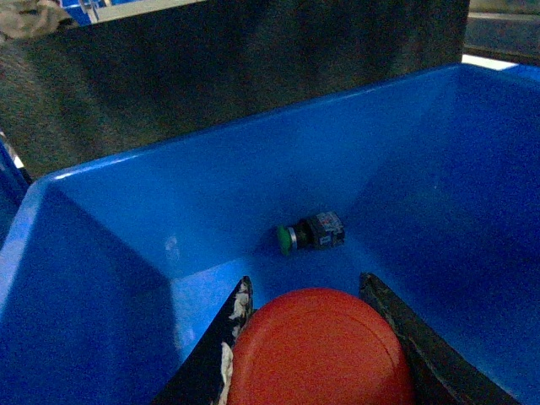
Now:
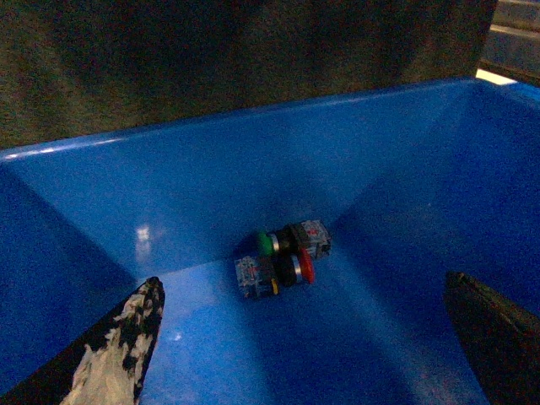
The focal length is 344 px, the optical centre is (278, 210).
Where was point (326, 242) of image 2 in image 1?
[340, 230]
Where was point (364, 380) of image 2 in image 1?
hidden
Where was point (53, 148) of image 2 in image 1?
[91, 167]
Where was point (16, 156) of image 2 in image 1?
[62, 177]
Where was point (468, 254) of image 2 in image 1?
[477, 228]
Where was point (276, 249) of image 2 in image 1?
[294, 240]
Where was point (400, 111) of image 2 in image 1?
[393, 102]
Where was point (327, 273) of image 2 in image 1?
[344, 259]
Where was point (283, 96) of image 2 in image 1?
[284, 100]
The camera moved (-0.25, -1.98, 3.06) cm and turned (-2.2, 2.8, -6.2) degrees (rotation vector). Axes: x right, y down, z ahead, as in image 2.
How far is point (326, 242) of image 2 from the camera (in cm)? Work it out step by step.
Match in image 1: (340, 230)
Lens distortion: small
With the camera's turn undone = (340, 230) rotated by (2.2, -2.8, 6.2) degrees = (321, 222)
Parallax in y = 222 - 242 = -20 px
Pixels from centre = 222 - 210 = 12 px
Depth = (focal length * move down - pixels from centre * move ahead) / parallax = (344 * (-1.98) - 12 * 3.06) / (-20) = (-681.12 - 36.72) / (-20) = -717.84 / (-20) = 35.9 cm
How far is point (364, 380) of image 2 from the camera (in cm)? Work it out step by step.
Match in image 1: hidden, so can't triangulate
Depth ~ 28.1 cm
